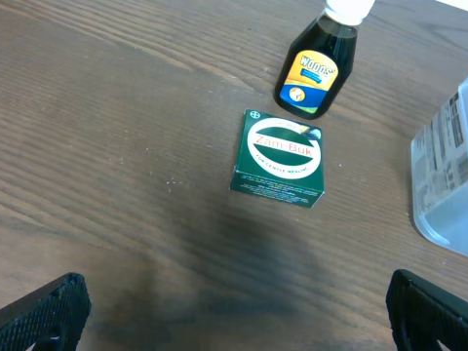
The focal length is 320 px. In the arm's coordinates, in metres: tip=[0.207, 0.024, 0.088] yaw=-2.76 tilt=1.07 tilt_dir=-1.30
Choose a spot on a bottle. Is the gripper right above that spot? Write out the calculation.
Bottle: pixel (318, 66)
Spot straight below the gripper: (191, 336)
Error right in the picture ≈ 0.078 m
Error up in the picture ≈ 0.187 m
Picture right, in the arm's axes = (cos(yaw), sin(yaw)) = (cos(-2.76), sin(-2.76)) = (-0.928, -0.372)
Picture up, in the arm's axes = (-sin(yaw), cos(yaw)) = (0.372, -0.928)
Move = error right * picture right + error up * picture up = 0.078 * (-0.928, -0.372) + 0.187 * (0.372, -0.928) = (-0.003, -0.203) m
Goal = tip + move = (0.207, 0.024) + (-0.003, -0.203) = (0.204, -0.179) m
Length of the move = sqrt((-0.003)^2 + (-0.203)^2) = 0.203 m
Lined up (within 0.02 m)? 0.203 >= 0.02, so no
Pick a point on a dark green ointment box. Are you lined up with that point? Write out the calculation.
Dark green ointment box: pixel (279, 167)
Spot straight below the gripper: (191, 336)
Error right in the picture ≈ 0.050 m
Error up in the picture ≈ 0.107 m
Picture right, in the arm's axes = (cos(yaw), sin(yaw)) = (cos(-2.76), sin(-2.76)) = (-0.928, -0.372)
Picture up, in the arm's axes = (-sin(yaw), cos(yaw)) = (0.372, -0.928)
Move = error right * picture right + error up * picture up = 0.050 * (-0.928, -0.372) + 0.107 * (0.372, -0.928) = (-0.007, -0.118) m
Goal = tip + move = (0.207, 0.024) + (-0.007, -0.118) = (0.200, -0.094) m
Length of the move = sqrt((-0.007)^2 + (-0.118)^2) = 0.118 m
Lined up (within 0.02 m)? 0.118 >= 0.02, so no
